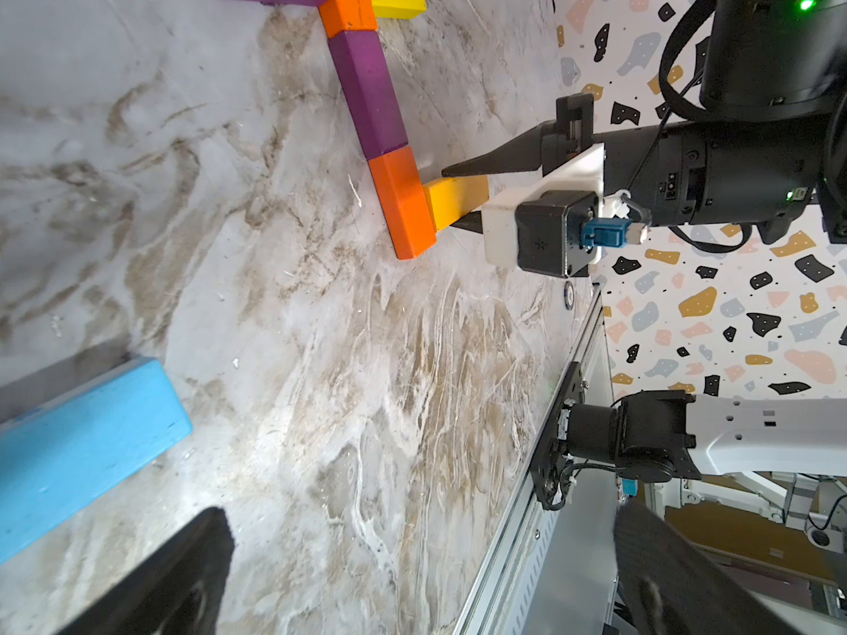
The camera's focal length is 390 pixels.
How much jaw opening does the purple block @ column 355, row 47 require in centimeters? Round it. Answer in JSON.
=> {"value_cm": 3}
